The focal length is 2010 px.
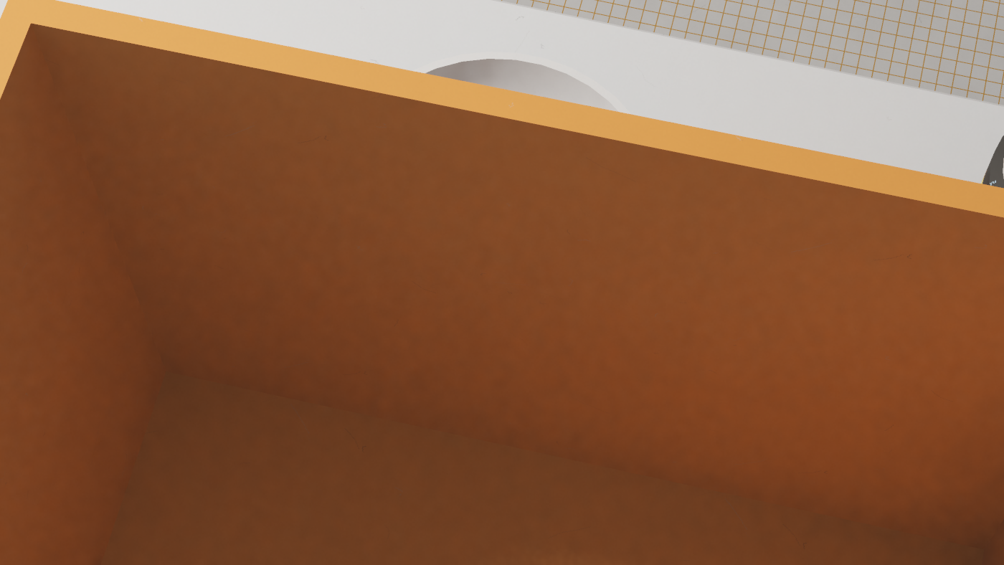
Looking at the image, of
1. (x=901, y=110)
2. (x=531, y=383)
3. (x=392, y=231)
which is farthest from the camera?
(x=901, y=110)

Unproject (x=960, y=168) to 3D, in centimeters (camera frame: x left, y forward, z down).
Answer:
(-16.8, 73.6, -4.2)

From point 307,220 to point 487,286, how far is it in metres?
0.06

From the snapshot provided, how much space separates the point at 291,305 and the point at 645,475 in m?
0.14

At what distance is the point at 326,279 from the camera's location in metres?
0.60

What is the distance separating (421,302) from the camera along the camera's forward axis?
598 mm

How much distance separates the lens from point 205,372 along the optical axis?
69.0cm

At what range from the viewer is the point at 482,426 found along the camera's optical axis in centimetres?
67.5

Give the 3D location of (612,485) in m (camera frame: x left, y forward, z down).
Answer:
(-0.037, 0.679, 0.068)

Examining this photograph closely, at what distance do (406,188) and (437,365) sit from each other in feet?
0.38

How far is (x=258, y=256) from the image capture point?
59.6cm

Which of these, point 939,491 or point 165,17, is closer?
point 939,491

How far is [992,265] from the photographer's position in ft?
1.64

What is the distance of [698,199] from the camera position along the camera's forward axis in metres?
0.50

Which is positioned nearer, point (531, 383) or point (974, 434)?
point (974, 434)

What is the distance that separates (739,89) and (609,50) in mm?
51

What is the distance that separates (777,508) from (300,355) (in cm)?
16.7

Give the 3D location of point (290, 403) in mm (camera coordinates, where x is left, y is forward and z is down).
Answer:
(73, 693, 42)

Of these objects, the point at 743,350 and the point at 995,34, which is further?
the point at 995,34

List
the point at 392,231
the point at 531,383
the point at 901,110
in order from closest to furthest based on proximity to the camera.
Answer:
the point at 392,231, the point at 531,383, the point at 901,110

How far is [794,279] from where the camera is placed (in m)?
0.53

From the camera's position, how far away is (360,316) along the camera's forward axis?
0.62 meters
